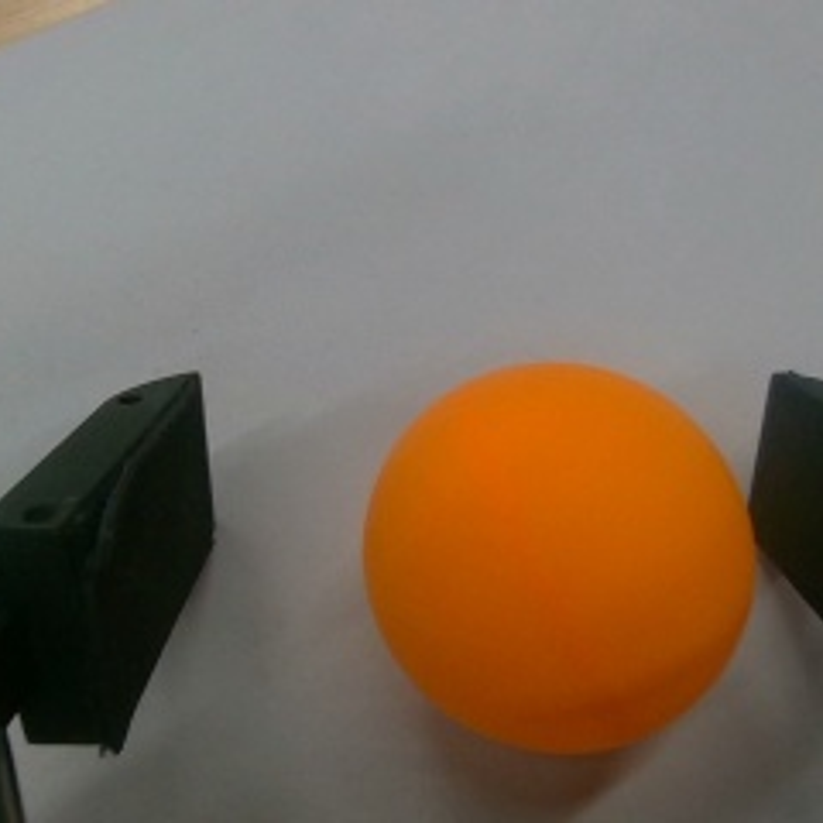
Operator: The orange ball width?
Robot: 0.039 meters
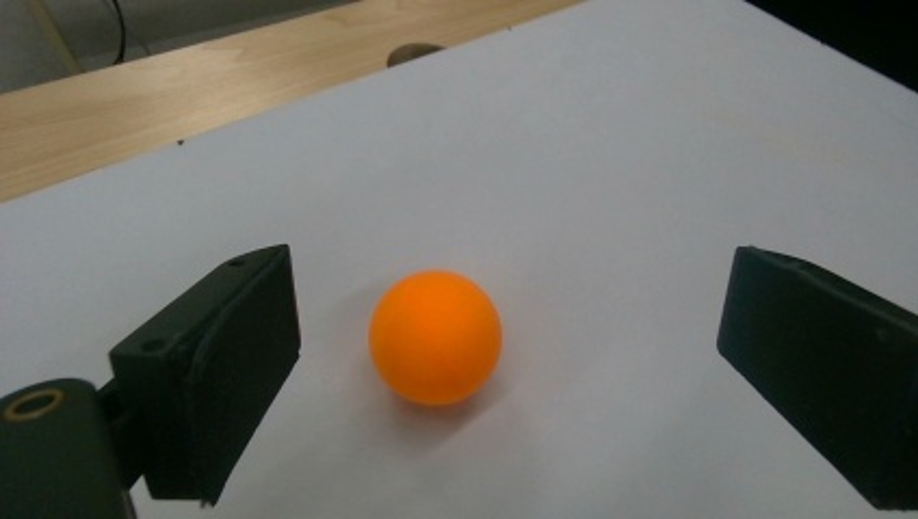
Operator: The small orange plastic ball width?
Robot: 0.039 meters
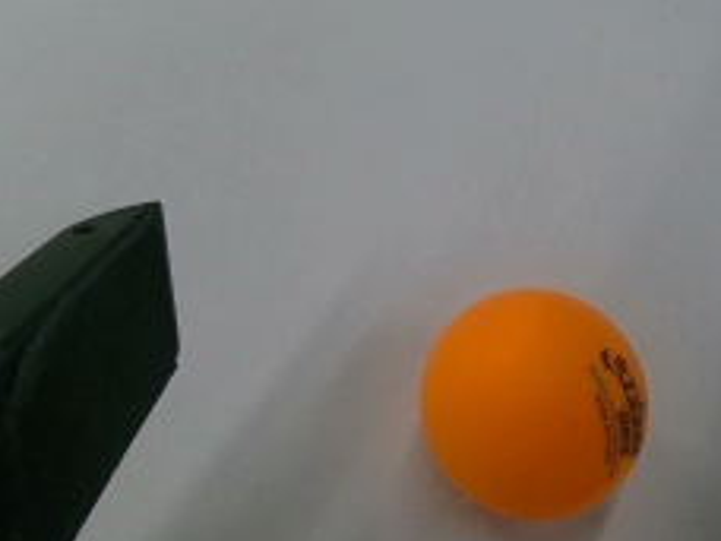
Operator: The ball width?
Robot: 0.037 meters
